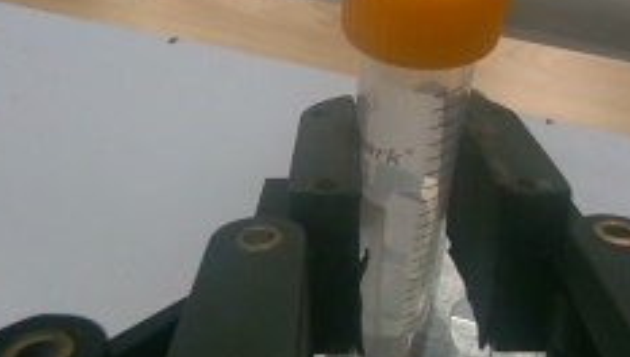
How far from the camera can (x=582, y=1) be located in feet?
5.710

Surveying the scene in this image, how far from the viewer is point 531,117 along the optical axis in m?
0.280

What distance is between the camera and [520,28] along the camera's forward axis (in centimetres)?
161.6

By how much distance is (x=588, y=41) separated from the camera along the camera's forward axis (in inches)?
62.17

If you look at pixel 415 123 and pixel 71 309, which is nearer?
pixel 415 123

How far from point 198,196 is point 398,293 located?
158 mm

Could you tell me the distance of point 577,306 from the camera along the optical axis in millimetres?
67

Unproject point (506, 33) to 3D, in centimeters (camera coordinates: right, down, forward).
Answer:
(54.1, -40.7, 159.9)

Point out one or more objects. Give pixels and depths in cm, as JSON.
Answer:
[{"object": "centrifuge tube", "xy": [412, 141], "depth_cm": 7.5}]

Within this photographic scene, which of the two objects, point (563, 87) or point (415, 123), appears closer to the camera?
point (415, 123)

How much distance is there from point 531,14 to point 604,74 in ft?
4.834

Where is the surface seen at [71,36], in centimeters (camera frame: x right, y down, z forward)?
(-13.0, -7.7, 32.4)

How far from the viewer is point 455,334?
19.0 cm

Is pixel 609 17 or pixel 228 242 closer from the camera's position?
pixel 228 242

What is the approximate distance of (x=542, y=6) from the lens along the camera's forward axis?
67.22 inches

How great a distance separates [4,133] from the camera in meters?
0.269

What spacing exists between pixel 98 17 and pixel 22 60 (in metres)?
0.080

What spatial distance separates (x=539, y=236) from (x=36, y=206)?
21.7cm
